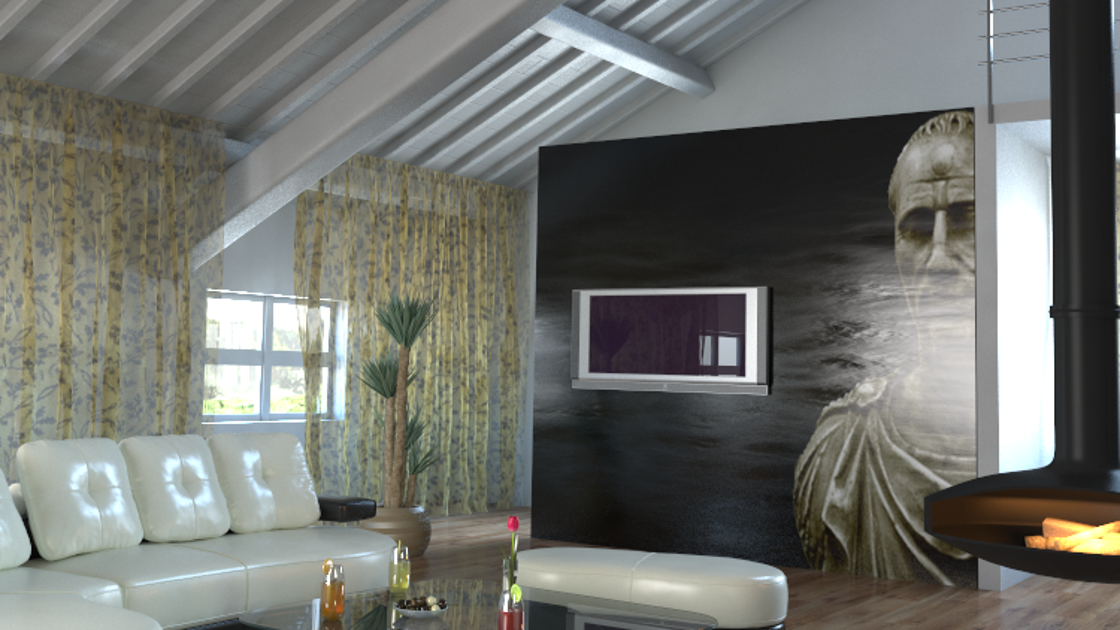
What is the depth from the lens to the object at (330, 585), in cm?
416.3
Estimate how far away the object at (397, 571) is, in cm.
463.9
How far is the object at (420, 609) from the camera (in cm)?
425.6
